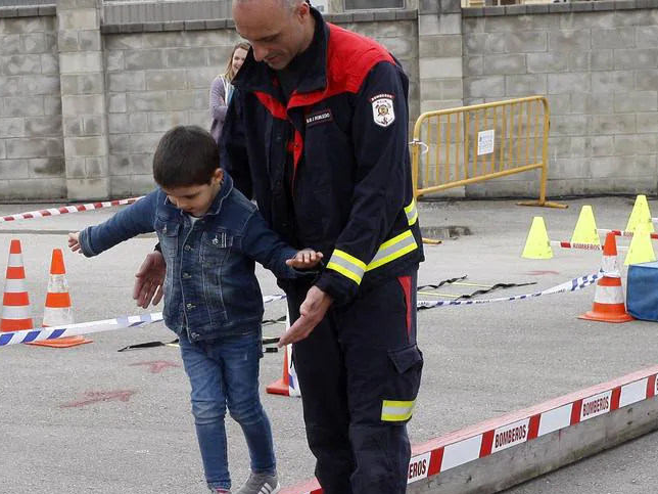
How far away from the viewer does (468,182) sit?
18.2 metres

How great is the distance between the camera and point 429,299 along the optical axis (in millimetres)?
11359

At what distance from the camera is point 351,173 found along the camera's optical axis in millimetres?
4374

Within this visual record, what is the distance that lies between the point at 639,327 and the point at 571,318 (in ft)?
1.79

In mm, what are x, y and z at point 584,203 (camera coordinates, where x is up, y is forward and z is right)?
(567, 19326, 3307)

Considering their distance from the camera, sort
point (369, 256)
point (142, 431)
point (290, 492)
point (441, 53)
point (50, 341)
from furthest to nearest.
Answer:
point (441, 53) → point (50, 341) → point (142, 431) → point (290, 492) → point (369, 256)

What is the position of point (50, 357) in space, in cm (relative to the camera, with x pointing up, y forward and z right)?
(-68, 891, -173)

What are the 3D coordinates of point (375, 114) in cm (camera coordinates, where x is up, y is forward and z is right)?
(39, 426, 13)

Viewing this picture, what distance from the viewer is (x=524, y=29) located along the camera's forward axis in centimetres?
1933

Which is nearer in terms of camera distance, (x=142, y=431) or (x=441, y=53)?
(x=142, y=431)

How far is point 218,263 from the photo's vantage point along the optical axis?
474 centimetres

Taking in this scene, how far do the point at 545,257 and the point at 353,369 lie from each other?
9676 mm

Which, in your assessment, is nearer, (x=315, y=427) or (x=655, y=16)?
(x=315, y=427)

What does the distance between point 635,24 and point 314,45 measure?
51.7 feet

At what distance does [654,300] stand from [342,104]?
20.6 ft

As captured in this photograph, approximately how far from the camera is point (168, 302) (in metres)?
4.87

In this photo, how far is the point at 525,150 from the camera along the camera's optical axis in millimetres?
19186

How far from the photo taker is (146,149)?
1944 centimetres

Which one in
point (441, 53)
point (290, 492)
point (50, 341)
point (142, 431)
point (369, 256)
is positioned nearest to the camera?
point (369, 256)

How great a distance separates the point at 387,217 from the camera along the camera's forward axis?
4306 mm

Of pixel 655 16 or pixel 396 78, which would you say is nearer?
pixel 396 78

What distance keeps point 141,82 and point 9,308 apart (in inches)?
396

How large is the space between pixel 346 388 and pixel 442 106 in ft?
49.1
